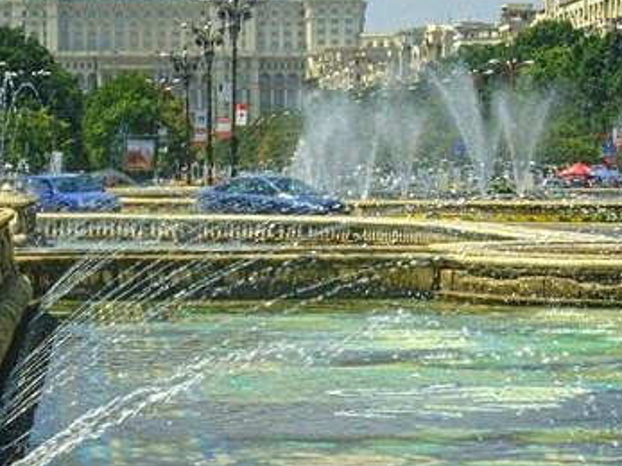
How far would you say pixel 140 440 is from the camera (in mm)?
13782

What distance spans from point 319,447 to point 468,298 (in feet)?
41.8

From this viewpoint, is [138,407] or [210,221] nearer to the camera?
[138,407]

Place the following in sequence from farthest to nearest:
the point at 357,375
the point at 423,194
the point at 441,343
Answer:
the point at 423,194 → the point at 441,343 → the point at 357,375

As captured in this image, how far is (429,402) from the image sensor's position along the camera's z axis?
50.5 ft

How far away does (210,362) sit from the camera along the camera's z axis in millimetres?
18871

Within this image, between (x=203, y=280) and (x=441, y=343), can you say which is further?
(x=203, y=280)

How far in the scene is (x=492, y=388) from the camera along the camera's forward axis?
53.7 feet

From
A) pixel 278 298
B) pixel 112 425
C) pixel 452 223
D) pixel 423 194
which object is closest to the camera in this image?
pixel 112 425

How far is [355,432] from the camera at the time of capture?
45.1 feet

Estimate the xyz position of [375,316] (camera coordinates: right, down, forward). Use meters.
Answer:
(0.76, 0.98, 24.23)

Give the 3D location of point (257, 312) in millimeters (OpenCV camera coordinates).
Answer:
(-652, 968, 25072)

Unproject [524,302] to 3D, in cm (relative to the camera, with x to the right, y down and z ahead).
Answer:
(259, 84, 2516)

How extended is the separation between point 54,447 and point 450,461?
8.91 ft

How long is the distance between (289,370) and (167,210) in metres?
34.3

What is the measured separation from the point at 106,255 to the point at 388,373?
10422 mm

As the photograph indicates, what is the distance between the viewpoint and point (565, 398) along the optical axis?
51.4ft

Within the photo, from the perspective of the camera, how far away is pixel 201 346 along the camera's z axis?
67.6ft

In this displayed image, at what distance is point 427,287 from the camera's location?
26.8 metres

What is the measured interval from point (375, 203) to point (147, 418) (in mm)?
33508

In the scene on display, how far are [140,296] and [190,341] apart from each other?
5.33m

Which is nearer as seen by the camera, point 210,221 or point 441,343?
point 441,343

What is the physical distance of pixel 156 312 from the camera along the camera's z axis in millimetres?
24870
